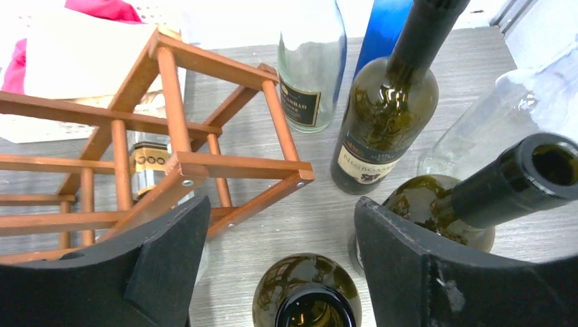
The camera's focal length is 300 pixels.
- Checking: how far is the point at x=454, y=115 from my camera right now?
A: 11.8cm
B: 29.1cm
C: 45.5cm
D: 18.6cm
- C
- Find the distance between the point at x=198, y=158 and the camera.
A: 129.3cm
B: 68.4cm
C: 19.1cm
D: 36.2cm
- C
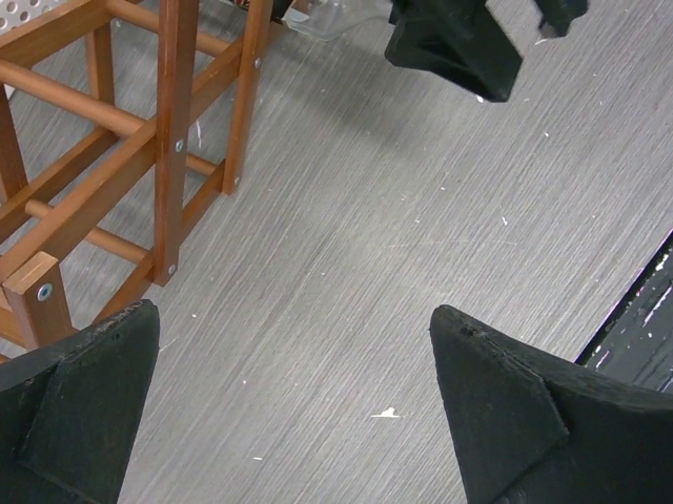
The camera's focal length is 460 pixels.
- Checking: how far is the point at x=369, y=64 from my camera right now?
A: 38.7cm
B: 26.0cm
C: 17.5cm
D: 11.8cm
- A
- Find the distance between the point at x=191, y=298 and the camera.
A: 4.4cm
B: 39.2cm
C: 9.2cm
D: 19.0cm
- B
